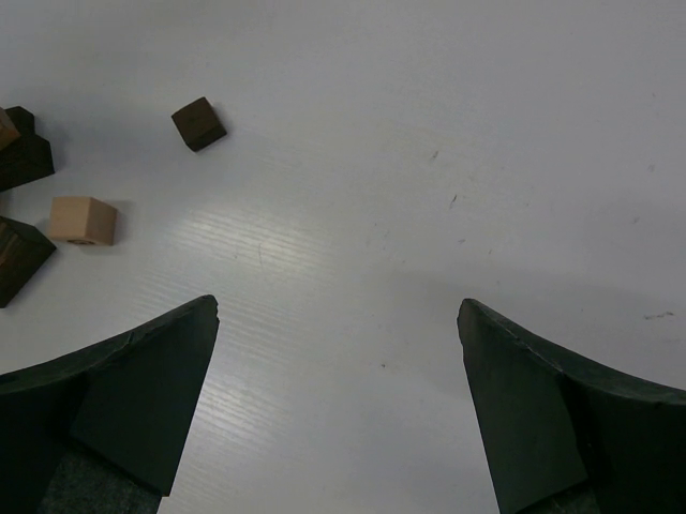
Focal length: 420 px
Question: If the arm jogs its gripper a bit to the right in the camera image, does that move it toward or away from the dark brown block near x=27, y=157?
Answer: away from

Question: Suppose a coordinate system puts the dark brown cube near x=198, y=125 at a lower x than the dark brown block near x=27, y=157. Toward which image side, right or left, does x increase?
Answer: left

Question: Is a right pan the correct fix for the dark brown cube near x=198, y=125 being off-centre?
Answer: no

